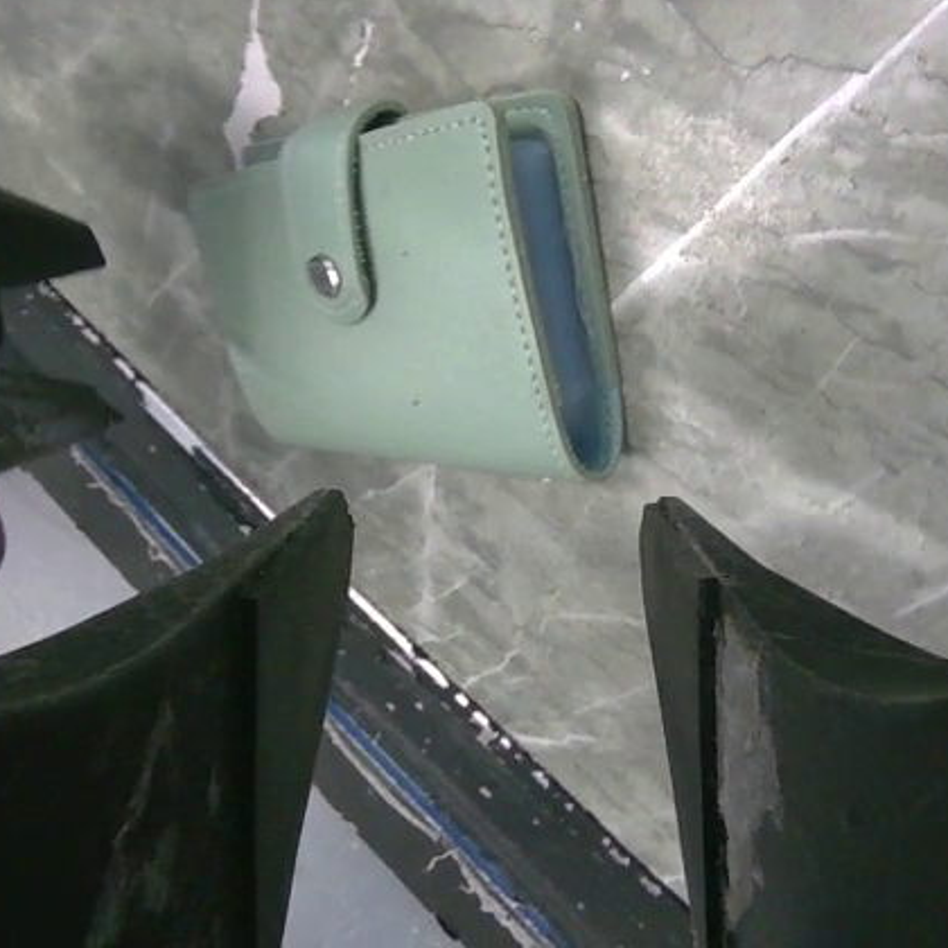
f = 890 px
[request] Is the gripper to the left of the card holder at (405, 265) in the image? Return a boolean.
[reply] False
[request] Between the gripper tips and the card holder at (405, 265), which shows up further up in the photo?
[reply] The card holder at (405, 265)
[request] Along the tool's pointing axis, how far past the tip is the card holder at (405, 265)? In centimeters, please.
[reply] 5.2
